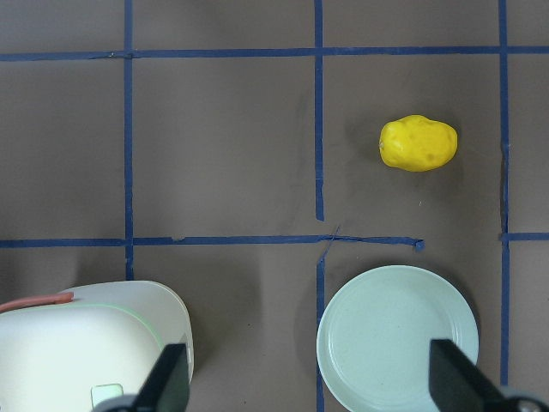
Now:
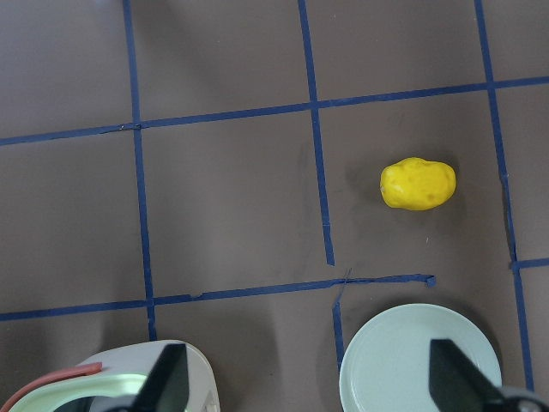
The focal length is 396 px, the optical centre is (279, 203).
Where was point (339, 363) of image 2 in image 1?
[318, 319]
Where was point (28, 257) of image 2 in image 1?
[3, 183]
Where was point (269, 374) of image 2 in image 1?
[247, 324]
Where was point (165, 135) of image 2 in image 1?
[158, 67]
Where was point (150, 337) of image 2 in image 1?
[127, 277]
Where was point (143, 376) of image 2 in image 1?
[116, 307]
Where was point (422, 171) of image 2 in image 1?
[424, 129]
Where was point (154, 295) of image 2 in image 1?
[134, 235]
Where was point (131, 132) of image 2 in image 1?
[122, 61]
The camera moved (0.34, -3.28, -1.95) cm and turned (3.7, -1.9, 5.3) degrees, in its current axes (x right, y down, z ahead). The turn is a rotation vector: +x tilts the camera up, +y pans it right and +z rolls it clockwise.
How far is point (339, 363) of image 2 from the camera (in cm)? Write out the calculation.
In image 1: (318, 319)
Lens distortion: small
With the camera's turn undone = (318, 319) rotated by (-3.7, 1.9, -5.3) degrees = (344, 343)
Disparity in y = 343 - 363 = -20 px
Pixels from centre = 343 - 203 = 140 px
Depth = (focal length * move down - pixels from centre * move ahead) / disparity = (396 * (-3.28) - 140 * (-1.95)) / (-20) = (-1298.88 - (-273)) / (-20) = -1025.88 / (-20) = 51.3 cm
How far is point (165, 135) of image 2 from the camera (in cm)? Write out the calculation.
In image 1: (158, 67)
Lens distortion: small
With the camera's turn undone = (158, 67) rotated by (-3.7, 1.9, -5.3) degrees = (164, 107)
Disparity in y = 107 - 135 = -28 px
Pixels from centre = 107 - 203 = -96 px
Depth = (focal length * move down - pixels from centre * move ahead) / disparity = (396 * (-3.28) - (-96) * (-1.95)) / (-28) = (-1298.88 - 187.2) / (-28) = -1486.08 / (-28) = 53.1 cm
